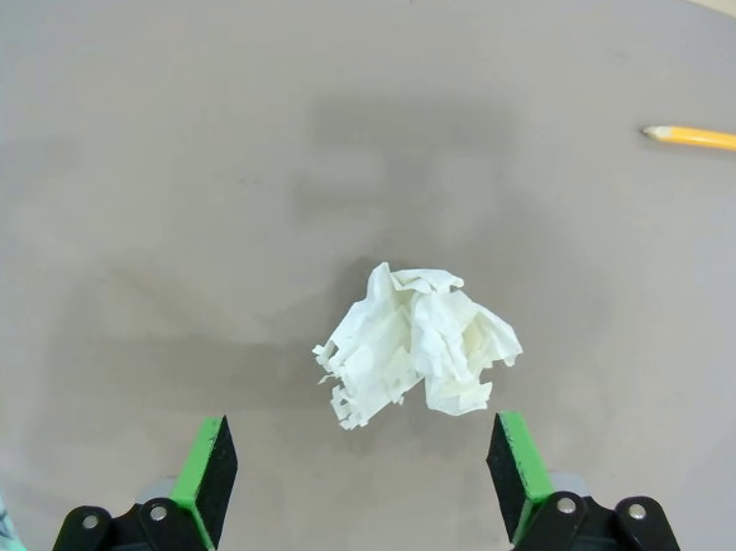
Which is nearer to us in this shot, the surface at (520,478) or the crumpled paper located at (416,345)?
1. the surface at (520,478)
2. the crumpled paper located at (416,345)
1.

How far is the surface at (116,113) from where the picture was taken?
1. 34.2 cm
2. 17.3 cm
2.

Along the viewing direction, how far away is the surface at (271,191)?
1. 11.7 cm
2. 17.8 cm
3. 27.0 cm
2.

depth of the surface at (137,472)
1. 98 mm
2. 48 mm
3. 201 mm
3.

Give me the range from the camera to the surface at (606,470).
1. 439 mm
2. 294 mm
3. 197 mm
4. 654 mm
3.

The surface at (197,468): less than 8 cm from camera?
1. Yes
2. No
2.

